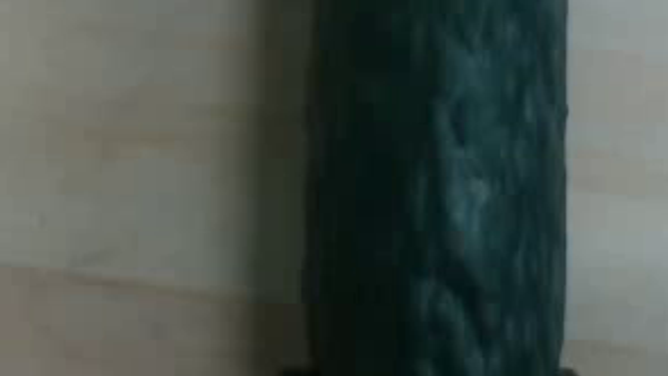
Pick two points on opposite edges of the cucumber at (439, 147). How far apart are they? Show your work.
Physical span ≈ 3.0 cm
Edges: (309, 143), (562, 152)
Span in the image = √((562 - 309)² + (152 - 143)²) = 253 px
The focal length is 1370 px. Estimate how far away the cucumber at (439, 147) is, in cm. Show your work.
Distance from the camera = focal length × physical span / span in the image = 1370 × 3.0 / 253 = 16.2 cm
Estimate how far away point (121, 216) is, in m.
0.217
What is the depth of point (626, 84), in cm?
21.7
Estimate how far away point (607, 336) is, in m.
0.210
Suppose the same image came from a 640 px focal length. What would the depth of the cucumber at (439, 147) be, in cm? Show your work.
Distance from the camera = focal length × physical span / span in the image = 640 × 3.0 / 253 = 7.6 cm
